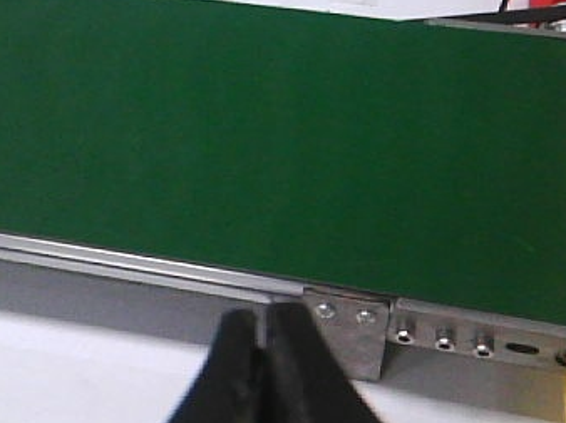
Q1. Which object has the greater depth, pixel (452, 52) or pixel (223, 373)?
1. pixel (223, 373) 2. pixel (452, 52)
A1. 2. pixel (452, 52)

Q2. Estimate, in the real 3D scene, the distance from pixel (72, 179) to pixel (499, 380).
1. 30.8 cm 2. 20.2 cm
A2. 2. 20.2 cm

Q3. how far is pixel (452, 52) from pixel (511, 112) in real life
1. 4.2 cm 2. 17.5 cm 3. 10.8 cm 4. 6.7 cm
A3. 1. 4.2 cm

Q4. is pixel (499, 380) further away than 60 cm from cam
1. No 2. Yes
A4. 1. No

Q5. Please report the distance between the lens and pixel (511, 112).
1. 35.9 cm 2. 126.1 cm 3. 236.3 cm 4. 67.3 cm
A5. 1. 35.9 cm

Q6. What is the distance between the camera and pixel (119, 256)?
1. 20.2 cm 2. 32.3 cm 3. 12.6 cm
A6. 2. 32.3 cm

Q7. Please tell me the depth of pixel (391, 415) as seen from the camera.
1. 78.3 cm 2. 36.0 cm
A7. 2. 36.0 cm

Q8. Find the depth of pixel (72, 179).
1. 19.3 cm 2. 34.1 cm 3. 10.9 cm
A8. 2. 34.1 cm

